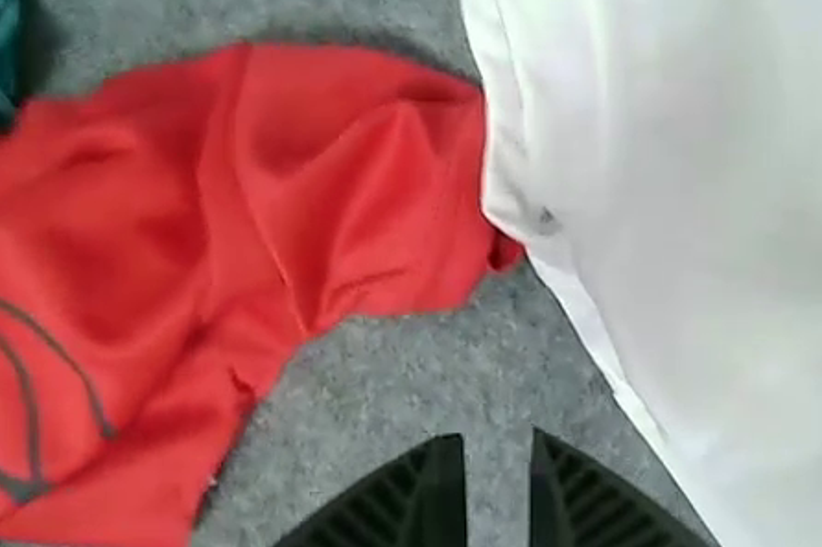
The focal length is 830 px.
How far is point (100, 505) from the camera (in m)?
0.221
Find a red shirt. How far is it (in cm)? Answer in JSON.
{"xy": [185, 297], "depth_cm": 18.9}
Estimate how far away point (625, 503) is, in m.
0.113
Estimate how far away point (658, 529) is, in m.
0.106
